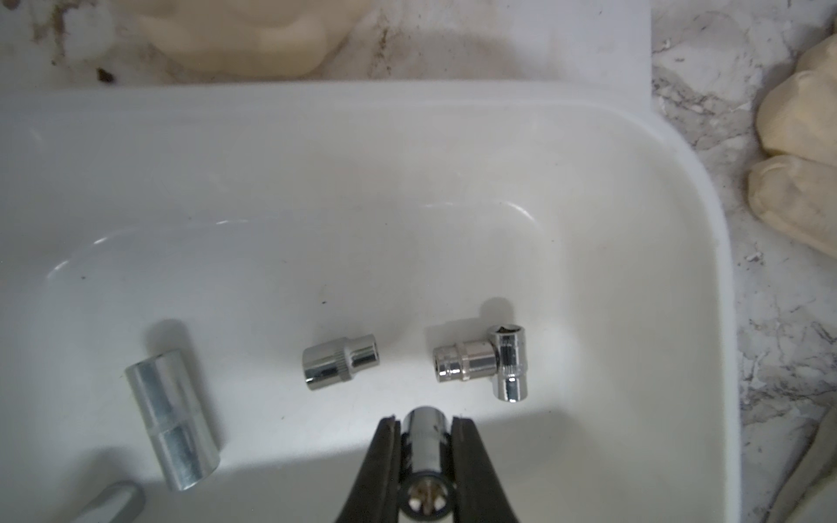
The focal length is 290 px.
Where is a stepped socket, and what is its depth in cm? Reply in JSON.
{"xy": [341, 363], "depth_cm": 11.9}
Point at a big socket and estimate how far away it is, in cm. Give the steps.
Location: (172, 419)
Edge pixels: (151, 356), (198, 482)
Apparent size = sqrt((198 - 151)^2 + (482 - 356)^2) = 134 px
Real size: about 5.0 cm
Distance from the camera = focal length * real size / apparent size = 290 * 5.0 / 134 = 10.8 cm
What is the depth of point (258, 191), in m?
0.112
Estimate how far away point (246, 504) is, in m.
0.128
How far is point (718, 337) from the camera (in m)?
0.085
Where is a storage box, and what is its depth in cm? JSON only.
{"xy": [407, 272], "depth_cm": 13.2}
